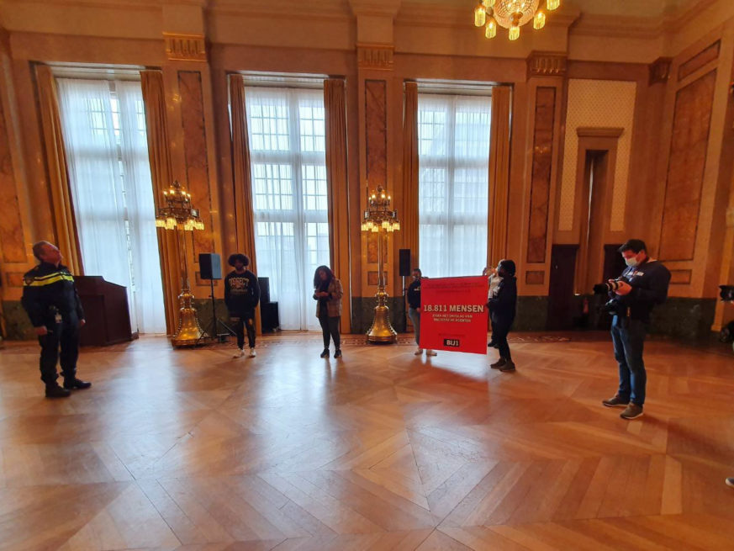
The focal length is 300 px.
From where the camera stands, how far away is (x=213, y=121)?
243 inches

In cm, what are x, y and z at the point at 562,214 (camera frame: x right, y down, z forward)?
(431, -133, 629)

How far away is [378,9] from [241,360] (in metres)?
6.78

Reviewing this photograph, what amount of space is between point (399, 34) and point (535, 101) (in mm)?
3065

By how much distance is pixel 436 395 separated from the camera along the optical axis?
10.8 ft

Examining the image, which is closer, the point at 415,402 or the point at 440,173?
the point at 415,402

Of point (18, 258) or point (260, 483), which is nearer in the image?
point (260, 483)

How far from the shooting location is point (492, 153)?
20.7 ft

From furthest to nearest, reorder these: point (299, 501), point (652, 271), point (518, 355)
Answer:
point (518, 355) → point (652, 271) → point (299, 501)

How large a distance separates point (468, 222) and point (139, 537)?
661 centimetres

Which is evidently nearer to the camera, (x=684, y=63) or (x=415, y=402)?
(x=415, y=402)

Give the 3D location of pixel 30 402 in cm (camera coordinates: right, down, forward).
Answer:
(-353, 134, 352)

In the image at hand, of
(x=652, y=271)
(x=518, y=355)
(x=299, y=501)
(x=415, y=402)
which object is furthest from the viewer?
(x=518, y=355)

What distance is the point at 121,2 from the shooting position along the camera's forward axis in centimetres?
597

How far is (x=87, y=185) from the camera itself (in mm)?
6620

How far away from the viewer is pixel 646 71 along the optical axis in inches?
233

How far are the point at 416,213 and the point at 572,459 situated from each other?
515cm

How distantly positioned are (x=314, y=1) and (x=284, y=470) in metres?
7.61

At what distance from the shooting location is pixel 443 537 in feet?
5.22

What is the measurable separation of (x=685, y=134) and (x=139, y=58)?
10636 mm

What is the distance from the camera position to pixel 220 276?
565 centimetres

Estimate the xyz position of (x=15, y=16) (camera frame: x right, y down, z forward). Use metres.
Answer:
(-6.25, -4.65, 5.98)

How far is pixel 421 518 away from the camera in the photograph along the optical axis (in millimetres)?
1723
